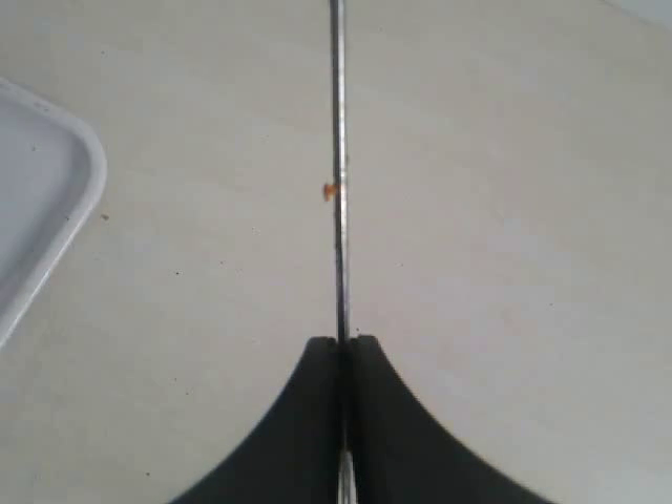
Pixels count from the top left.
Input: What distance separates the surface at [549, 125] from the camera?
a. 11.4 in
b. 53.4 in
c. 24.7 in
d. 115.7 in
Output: a
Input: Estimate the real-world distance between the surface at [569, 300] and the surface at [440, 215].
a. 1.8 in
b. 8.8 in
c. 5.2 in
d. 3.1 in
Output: d
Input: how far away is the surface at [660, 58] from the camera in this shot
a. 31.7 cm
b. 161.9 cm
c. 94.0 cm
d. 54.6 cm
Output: a
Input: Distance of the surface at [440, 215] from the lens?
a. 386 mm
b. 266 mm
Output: b
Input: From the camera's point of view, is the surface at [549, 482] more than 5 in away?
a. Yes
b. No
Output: a
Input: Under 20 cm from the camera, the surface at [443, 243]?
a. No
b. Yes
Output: a
